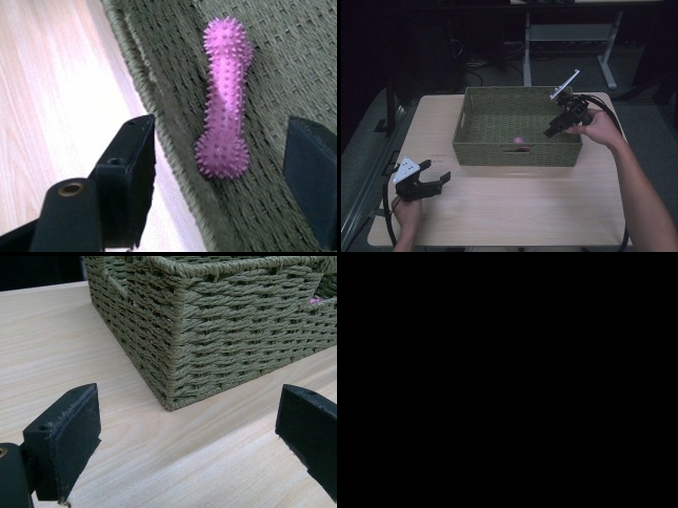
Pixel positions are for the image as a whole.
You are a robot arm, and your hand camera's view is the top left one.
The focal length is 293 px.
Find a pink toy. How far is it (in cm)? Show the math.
Location: (225, 111)
Endpoints: (221, 178), (225, 18)
Size in the image = √((225 − 221)² + (178 − 18)²) = 160 px
Physical size ≈ 11.9 cm
Depth = focal length × physical size / size in the image = 293 × 11.9 / 160 = 21.8 cm
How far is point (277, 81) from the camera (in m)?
0.252
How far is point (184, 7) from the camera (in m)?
0.287
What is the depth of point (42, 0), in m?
0.338
